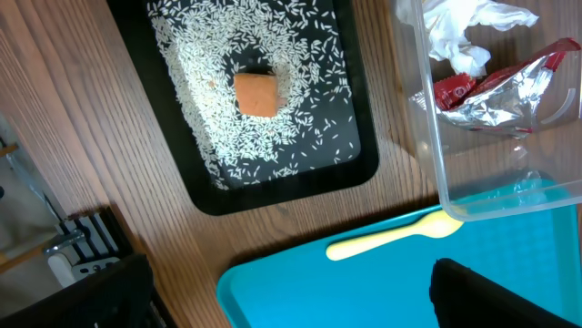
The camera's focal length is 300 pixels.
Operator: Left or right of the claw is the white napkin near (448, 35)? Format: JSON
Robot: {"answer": "right"}
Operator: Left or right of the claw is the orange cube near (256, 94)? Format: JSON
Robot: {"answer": "left"}
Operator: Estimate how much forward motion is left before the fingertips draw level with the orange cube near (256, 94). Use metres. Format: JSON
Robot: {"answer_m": 0.197}
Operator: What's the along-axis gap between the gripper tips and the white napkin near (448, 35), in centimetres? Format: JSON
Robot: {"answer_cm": 17.4}
